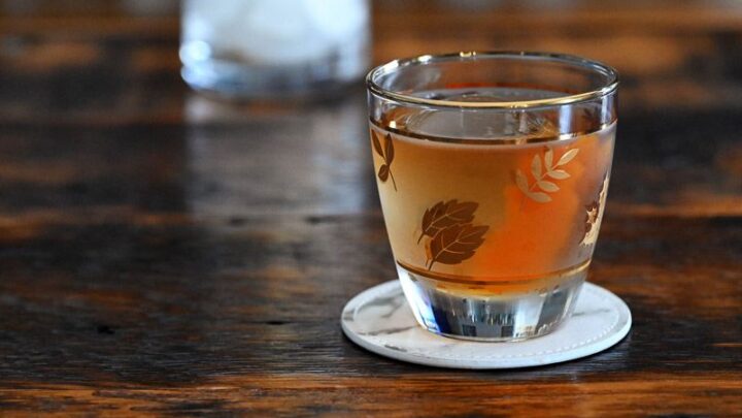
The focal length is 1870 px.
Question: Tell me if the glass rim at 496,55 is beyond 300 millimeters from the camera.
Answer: yep

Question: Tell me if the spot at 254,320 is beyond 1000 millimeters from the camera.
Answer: nope

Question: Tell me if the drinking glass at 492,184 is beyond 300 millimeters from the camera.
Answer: yep

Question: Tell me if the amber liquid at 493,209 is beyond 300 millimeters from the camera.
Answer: yep

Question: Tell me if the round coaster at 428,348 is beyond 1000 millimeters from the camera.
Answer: nope

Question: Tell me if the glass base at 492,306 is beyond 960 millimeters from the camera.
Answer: nope

